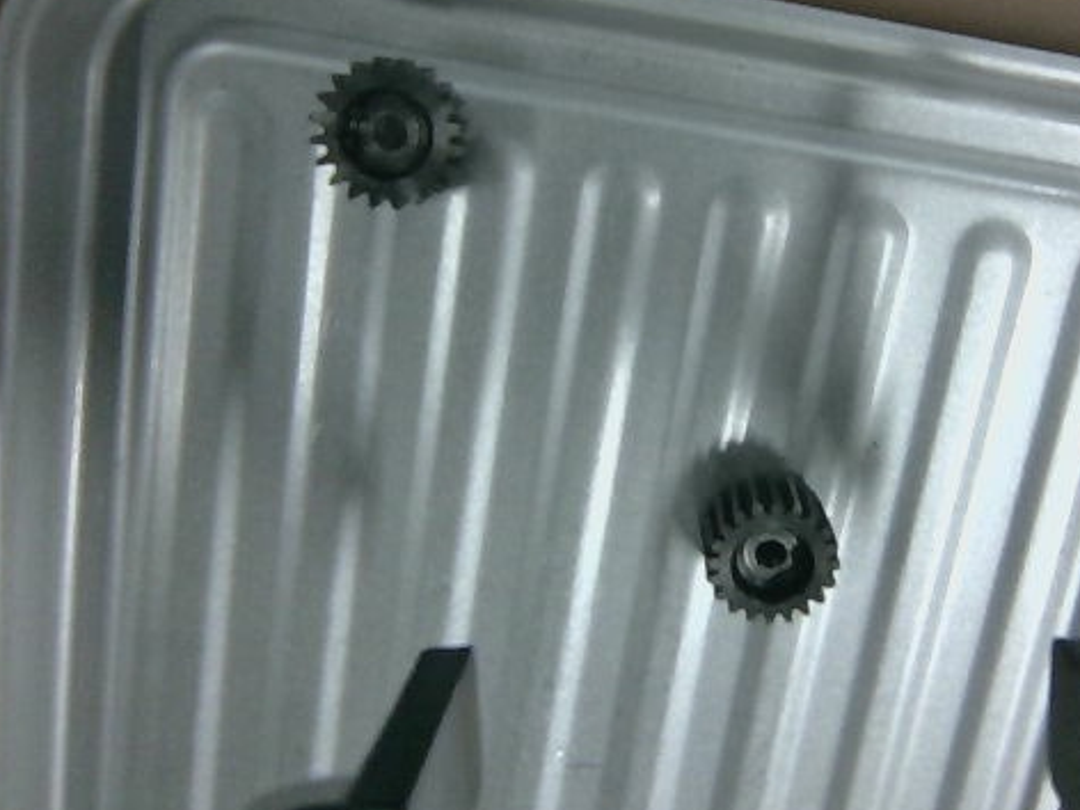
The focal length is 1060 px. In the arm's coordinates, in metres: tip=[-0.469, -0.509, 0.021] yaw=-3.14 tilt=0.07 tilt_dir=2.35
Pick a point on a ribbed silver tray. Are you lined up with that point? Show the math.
Ribbed silver tray: pixel (676, 8)
Spot straight below the gripper: (743, 616)
Offset right in the picture ≈ -0.010 m
Offset up in the picture ≈ 0.100 m
Picture right, in the arm's axes = (cos(yaw), sin(yaw)) = (cos(-3.14), sin(-3.14)) = (-1.000, -0.002)
Picture up, in the arm's axes = (-sin(yaw), cos(yaw)) = (0.002, -1.000)
Move = offset right * picture right + offset up * picture up = -0.010 * (-1.000, -0.002) + 0.100 * (0.002, -1.000) = (0.010, -0.100) m
New position = tip + move = (-0.469, -0.509) + (0.010, -0.100) = (-0.459, -0.609) m
Length of the move = sqrt(0.010^2 + (-0.100)^2) = 0.100 m
Lined up (within 0.02 m)? 0.100 >= 0.02, so no
